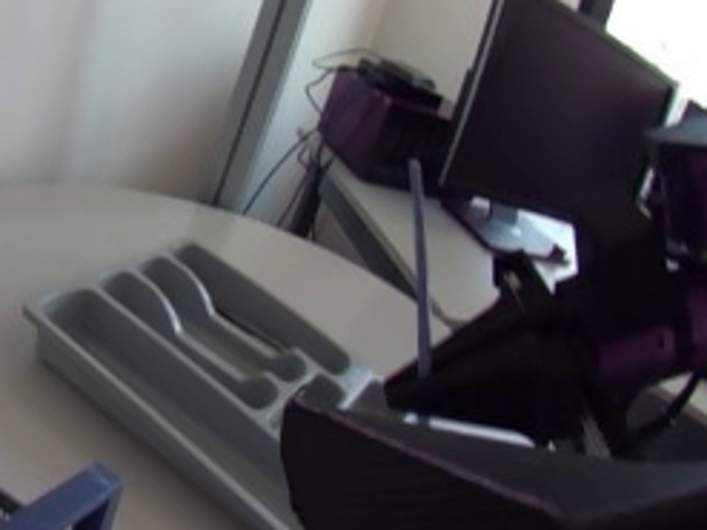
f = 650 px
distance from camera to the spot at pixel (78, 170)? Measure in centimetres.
Somewhere near 103 cm.
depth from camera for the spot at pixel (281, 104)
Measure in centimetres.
Roughly 156 cm from the viewpoint.
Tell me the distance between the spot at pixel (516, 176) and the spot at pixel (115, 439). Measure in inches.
Straight line: 43 in.
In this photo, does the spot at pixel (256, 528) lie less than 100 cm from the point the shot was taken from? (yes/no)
yes
